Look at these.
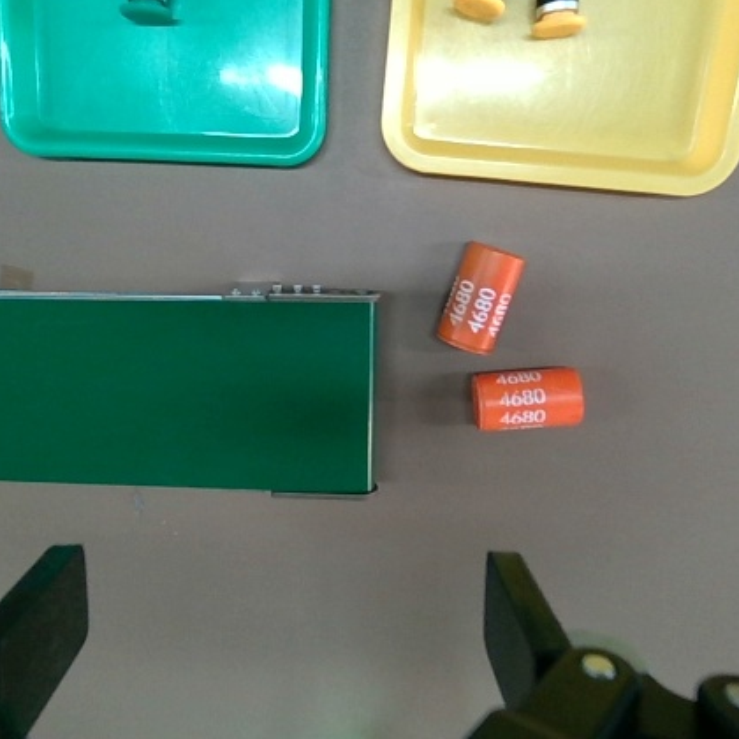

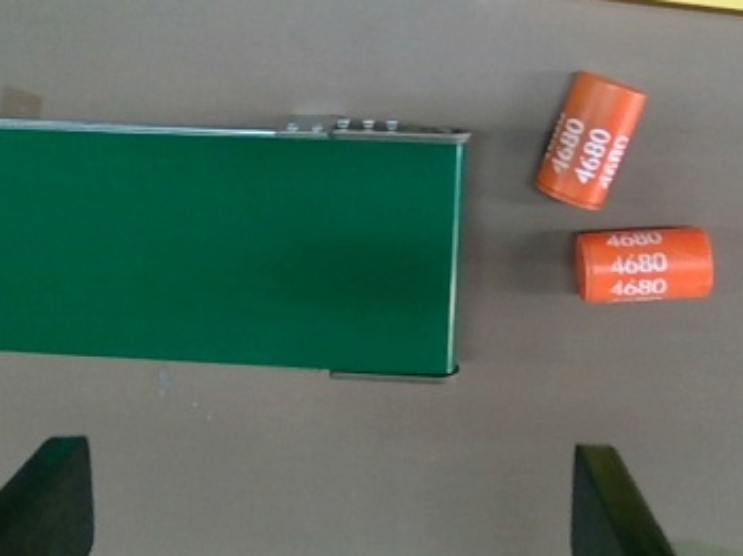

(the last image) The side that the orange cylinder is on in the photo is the right.
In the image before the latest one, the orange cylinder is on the right.
